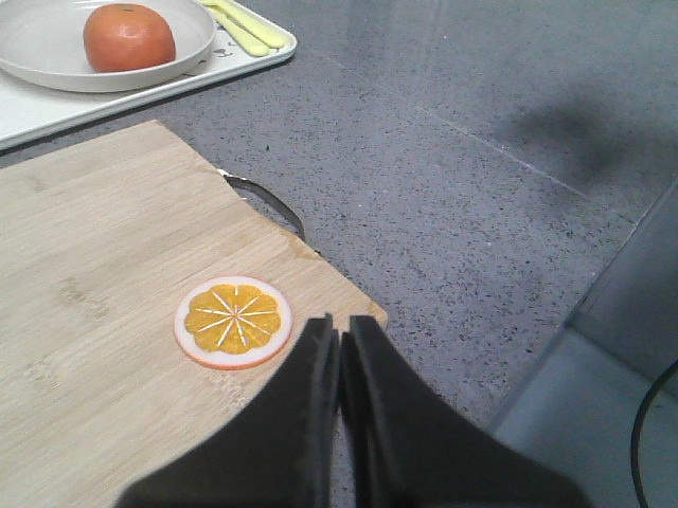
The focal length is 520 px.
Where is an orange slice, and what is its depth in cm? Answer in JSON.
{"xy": [234, 320], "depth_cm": 26.6}
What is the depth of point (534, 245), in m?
0.364
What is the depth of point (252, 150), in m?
0.408
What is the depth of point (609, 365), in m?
1.353
